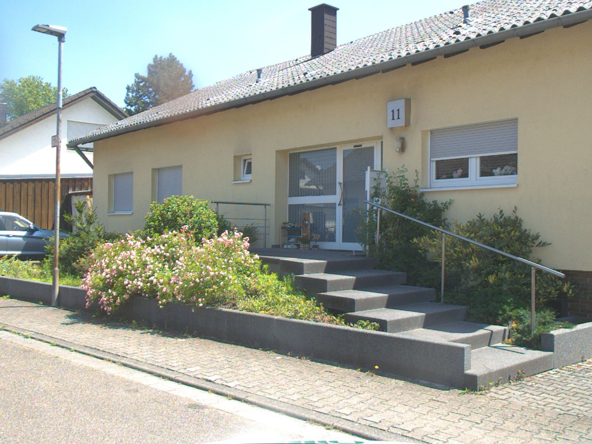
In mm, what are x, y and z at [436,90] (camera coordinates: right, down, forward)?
(2331, -2080, 9916)

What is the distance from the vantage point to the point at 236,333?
306 inches

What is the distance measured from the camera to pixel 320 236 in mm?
12073

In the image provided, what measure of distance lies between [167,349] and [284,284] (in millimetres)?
1970

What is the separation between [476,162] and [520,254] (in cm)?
355

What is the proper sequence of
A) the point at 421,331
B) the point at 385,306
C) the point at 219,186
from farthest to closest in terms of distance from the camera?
the point at 219,186 → the point at 385,306 → the point at 421,331

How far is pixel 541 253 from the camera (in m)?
8.58

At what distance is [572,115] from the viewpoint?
8.31m

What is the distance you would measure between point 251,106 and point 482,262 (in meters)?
7.06

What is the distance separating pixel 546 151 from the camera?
28.1ft

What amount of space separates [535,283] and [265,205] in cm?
663

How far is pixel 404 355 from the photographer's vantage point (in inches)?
240

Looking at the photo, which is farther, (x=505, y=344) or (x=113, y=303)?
(x=113, y=303)

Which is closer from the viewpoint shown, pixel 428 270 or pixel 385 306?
pixel 385 306

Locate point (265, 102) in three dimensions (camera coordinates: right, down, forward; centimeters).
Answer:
(-67, -252, 1320)

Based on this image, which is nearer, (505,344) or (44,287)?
(505,344)

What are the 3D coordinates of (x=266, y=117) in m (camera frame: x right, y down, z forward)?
(-0.66, -2.21, 13.19)

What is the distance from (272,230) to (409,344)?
7153 mm

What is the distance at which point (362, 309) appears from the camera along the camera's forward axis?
7258 mm

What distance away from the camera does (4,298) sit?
11706mm

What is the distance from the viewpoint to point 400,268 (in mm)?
9075

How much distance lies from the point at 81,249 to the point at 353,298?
8.91 meters

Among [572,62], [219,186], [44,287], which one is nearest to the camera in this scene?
[572,62]
